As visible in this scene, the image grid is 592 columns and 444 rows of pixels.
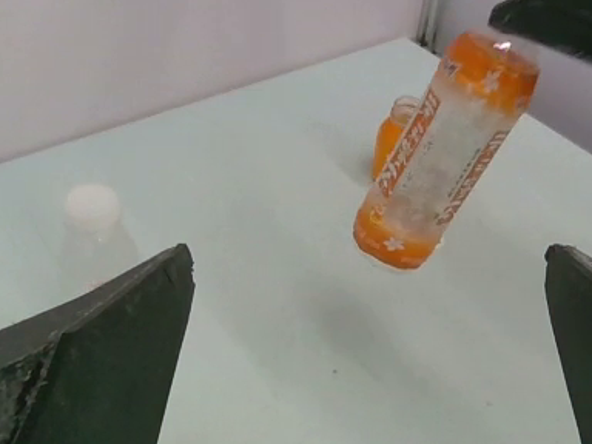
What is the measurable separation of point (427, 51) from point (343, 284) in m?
0.61

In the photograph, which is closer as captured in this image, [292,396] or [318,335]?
[292,396]

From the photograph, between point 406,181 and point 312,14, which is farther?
point 312,14

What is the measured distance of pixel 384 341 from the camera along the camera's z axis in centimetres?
59.1

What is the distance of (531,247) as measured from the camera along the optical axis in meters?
0.69

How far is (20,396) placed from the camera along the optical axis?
83 mm

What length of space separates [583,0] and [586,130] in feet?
2.11

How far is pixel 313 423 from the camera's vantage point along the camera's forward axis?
0.53 m

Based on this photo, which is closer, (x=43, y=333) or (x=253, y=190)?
(x=43, y=333)

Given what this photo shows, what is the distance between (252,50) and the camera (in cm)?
87.6

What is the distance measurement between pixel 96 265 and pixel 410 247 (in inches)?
8.56

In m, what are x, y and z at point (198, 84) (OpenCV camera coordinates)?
(-0.135, -0.194, 0.857)

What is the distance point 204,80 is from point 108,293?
0.78m

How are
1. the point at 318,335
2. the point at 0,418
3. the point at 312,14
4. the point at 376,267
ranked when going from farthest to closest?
the point at 312,14, the point at 376,267, the point at 318,335, the point at 0,418

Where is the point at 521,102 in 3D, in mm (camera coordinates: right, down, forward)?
(146, -77, 371)

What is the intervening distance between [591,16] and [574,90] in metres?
0.63

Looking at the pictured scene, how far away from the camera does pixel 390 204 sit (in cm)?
43.8

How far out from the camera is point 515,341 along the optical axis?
594 millimetres

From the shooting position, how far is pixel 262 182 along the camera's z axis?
0.75m

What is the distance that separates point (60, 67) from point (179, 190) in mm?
199

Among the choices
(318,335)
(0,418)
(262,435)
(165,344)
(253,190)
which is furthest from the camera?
(253,190)

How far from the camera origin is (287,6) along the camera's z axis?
34.01 inches

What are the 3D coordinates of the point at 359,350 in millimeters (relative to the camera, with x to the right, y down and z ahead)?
(63, 123, 584)
